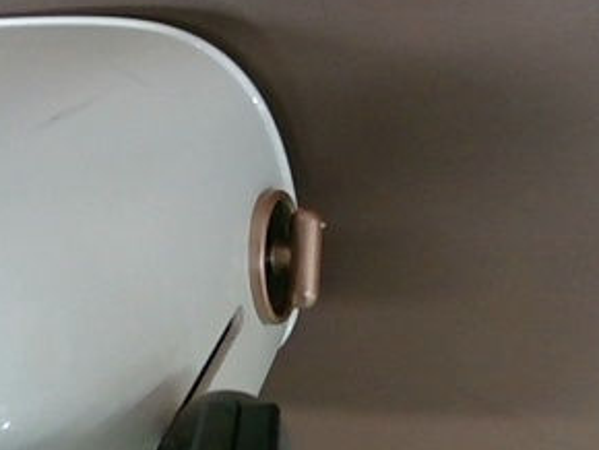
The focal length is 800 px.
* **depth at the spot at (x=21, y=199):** 6.2 in
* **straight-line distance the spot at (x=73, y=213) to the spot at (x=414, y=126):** 4.9 in
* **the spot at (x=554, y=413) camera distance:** 11.5 in
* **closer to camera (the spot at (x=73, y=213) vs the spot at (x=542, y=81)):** the spot at (x=73, y=213)
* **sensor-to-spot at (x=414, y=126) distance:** 9.9 in
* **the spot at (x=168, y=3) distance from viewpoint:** 9.8 in
